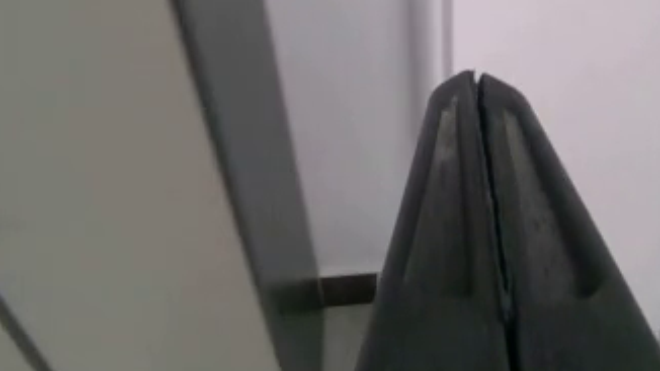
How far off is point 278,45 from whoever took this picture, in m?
Depth: 0.715 m.
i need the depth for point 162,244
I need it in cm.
I'd say 56.6 cm.
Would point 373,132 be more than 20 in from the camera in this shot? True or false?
True
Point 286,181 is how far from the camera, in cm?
The camera is 74.6 cm from point 286,181.
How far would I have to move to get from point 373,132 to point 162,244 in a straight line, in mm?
312 mm
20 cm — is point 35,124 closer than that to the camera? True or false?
False
